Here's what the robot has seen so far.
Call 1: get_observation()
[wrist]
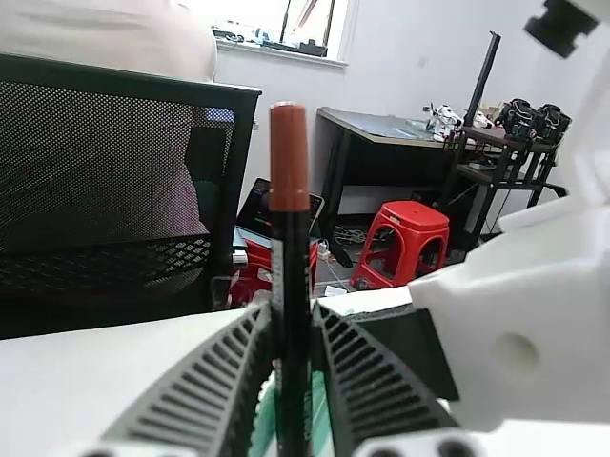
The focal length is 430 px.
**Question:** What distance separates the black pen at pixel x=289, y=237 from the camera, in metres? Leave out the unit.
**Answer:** 0.12

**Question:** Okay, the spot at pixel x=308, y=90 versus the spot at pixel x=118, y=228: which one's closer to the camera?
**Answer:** spot at pixel x=118, y=228

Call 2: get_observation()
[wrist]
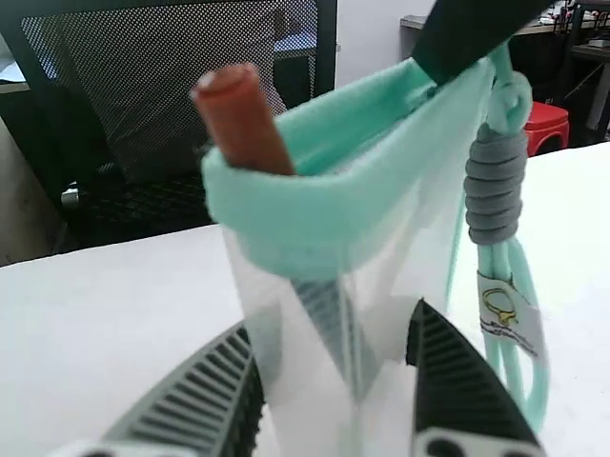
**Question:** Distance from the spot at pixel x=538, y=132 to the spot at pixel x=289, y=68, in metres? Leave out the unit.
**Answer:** 1.59

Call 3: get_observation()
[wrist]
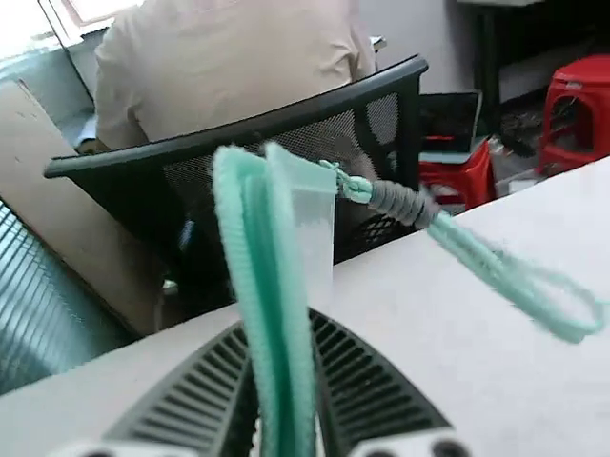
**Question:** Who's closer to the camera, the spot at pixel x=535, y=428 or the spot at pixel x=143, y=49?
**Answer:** spot at pixel x=535, y=428

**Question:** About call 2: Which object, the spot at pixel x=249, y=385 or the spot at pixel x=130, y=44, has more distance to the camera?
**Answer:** spot at pixel x=130, y=44

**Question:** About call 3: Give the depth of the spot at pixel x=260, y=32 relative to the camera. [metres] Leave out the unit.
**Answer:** 0.63

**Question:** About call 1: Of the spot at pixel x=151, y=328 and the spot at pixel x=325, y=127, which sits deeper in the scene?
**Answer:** spot at pixel x=325, y=127

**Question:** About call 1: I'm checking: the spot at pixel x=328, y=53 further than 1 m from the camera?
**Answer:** yes

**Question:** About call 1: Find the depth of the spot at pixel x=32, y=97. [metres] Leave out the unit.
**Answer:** 0.54

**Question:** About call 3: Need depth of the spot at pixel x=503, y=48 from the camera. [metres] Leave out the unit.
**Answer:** 2.04

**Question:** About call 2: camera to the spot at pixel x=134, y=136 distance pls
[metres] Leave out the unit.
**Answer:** 0.65

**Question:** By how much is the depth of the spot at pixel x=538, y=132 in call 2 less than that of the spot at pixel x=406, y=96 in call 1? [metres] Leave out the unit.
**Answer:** 0.86

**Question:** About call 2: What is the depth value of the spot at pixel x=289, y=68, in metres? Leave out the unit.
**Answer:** 0.63

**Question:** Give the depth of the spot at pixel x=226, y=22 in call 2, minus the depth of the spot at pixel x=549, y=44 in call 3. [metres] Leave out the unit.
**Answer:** -1.48

